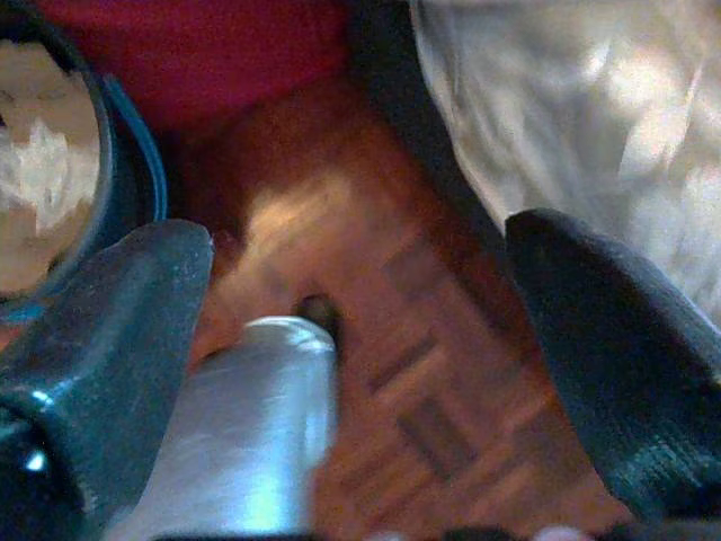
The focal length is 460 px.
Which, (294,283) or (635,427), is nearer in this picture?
(635,427)

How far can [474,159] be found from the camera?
0.425 metres

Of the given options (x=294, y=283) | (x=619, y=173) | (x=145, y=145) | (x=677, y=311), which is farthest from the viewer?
(x=294, y=283)

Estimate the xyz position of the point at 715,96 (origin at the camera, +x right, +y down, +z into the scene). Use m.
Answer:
(0.199, -0.096, 0.253)

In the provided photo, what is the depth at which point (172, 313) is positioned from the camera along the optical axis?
7.9 cm

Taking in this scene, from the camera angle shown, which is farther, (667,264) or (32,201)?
(32,201)

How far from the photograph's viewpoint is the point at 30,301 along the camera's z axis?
41.4 centimetres

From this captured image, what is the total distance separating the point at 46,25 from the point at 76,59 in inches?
1.42

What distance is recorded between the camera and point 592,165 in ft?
1.024

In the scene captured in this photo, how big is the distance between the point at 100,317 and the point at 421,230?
616mm

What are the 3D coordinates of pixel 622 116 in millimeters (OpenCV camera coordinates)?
(160, -93, 276)

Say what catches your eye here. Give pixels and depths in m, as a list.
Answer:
- pale bedding [563, 114]: 0.300 m

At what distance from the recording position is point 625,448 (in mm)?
66

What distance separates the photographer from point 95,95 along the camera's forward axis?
384mm

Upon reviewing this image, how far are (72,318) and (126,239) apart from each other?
0.022 metres

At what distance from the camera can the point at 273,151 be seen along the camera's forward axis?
2.147ft

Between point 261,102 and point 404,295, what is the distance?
13.72 inches

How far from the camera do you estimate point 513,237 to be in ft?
0.333
